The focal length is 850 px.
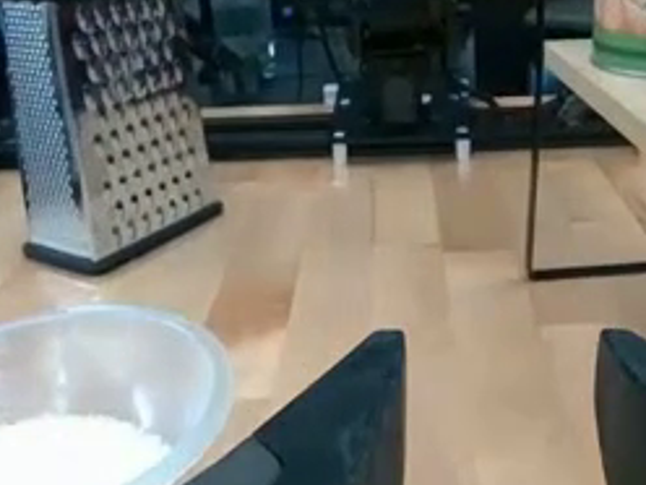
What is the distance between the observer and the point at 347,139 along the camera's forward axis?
0.737 m

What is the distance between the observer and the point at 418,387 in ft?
1.372

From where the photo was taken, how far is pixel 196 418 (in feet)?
1.196

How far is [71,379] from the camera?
41.1 cm

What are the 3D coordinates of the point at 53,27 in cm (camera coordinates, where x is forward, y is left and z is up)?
(51.1, 15.6, 12.7)

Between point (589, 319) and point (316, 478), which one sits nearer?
point (316, 478)

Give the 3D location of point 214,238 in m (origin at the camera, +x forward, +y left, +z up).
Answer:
(0.607, 0.074, 0.003)

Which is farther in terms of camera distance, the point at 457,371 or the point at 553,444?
the point at 457,371

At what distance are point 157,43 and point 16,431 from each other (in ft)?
0.940

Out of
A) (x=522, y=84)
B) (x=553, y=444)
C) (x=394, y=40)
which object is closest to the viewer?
(x=553, y=444)

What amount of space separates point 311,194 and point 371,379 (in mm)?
582

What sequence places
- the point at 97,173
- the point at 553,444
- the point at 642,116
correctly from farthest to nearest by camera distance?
the point at 97,173, the point at 553,444, the point at 642,116

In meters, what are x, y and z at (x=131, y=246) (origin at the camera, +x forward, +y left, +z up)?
(0.583, 0.126, -0.002)

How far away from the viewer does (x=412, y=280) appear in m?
0.523

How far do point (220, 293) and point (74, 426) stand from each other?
15.5 centimetres

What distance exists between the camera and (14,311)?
0.526m

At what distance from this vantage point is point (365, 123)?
0.754 meters

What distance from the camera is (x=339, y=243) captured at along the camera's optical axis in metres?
0.581

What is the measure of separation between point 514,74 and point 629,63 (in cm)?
67.0

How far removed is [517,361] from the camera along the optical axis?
42.9cm

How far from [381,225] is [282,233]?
7.0cm

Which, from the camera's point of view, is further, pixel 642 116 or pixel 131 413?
pixel 131 413

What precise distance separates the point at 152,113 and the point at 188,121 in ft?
0.118
